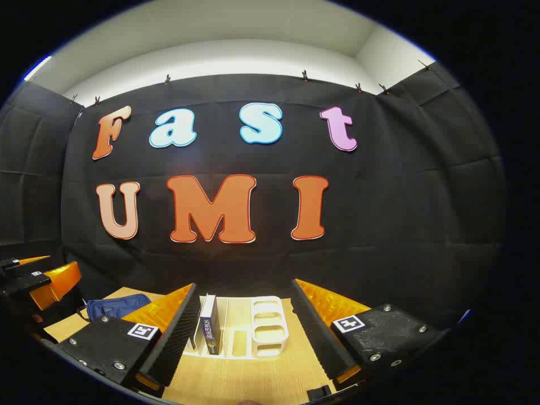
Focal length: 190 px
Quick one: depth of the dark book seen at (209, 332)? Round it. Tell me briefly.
Looking through the camera, the dark book seen at (209, 332) is about 35 centimetres away.
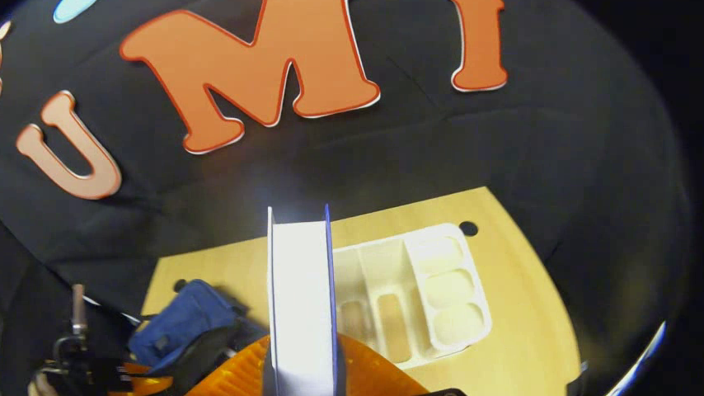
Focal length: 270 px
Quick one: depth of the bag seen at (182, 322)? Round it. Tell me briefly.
Looking through the camera, the bag seen at (182, 322) is about 43 centimetres away.
